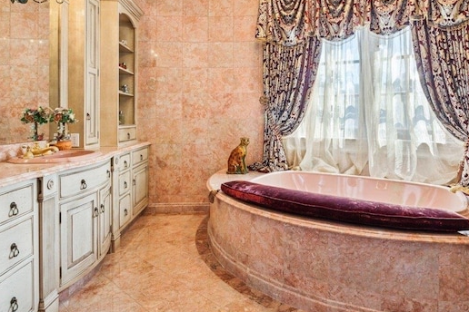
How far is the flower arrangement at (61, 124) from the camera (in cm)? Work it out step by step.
Edges: (60, 107), (60, 140)
True size ≈ 27.4 cm
Size in pixels = 140 − 107 = 33 px
Focal length ≈ 290 px
Distance from the camera = focal length × true size / size in pixels = 290 × 27.4 / 33 = 240.8 cm
